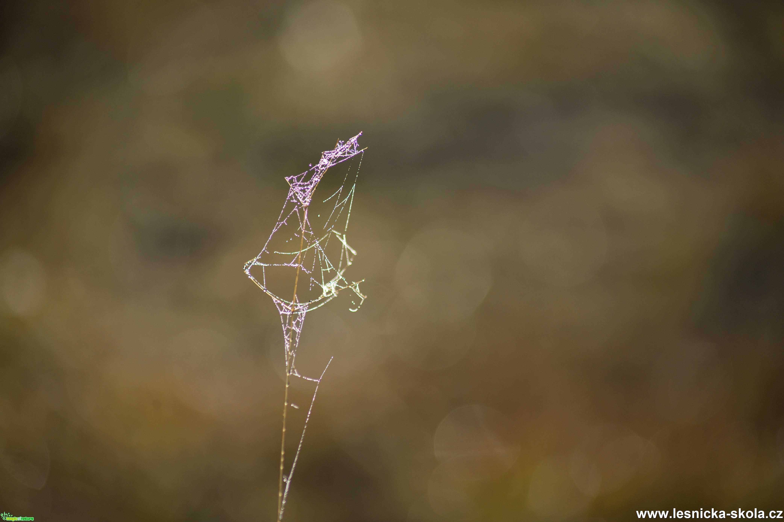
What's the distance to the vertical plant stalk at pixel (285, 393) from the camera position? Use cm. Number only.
17.7
